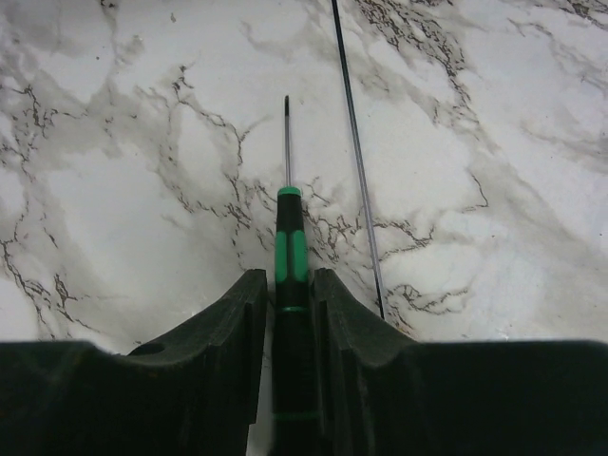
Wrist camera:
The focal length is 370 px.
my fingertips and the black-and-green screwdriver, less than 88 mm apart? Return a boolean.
True
